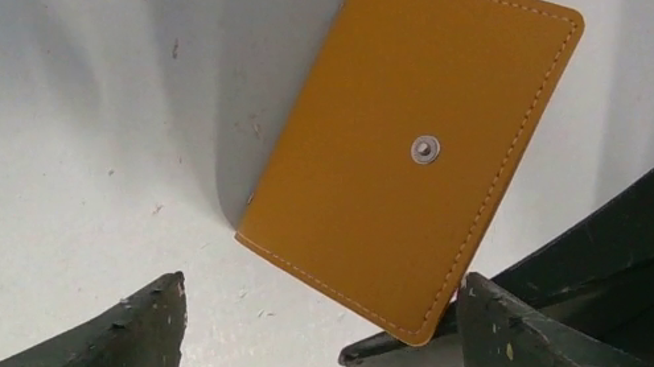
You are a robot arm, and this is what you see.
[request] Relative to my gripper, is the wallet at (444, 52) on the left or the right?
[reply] right
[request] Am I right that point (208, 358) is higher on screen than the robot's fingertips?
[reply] no
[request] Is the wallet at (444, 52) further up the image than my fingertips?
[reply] yes
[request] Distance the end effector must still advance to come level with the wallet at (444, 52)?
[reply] roughly 6.6 centimetres
